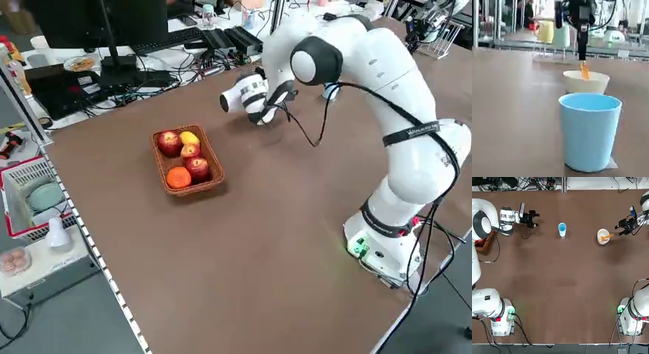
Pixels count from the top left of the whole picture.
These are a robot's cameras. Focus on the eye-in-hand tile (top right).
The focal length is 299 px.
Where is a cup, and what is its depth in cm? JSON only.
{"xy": [589, 132], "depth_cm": 34.0}
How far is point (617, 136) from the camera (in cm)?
49.3
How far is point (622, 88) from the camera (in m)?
0.85
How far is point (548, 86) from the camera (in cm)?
80.1
